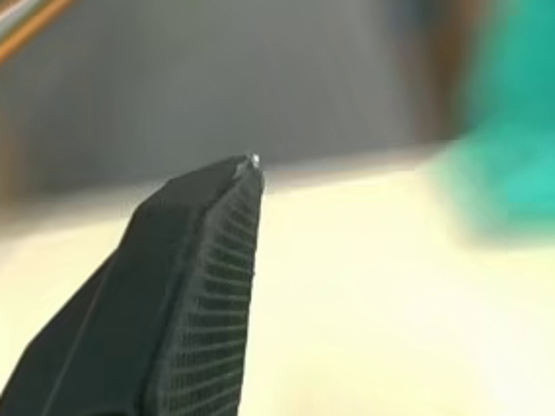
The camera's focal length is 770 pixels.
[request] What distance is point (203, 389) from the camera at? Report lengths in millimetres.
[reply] 76mm.
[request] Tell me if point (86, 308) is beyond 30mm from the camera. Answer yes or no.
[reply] Yes.
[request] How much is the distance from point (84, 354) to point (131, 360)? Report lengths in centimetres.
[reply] 0.4cm.
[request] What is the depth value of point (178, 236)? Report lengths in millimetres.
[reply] 77mm.
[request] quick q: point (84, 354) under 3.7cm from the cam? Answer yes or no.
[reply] No.
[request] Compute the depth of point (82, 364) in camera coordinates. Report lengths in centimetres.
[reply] 6.8cm.
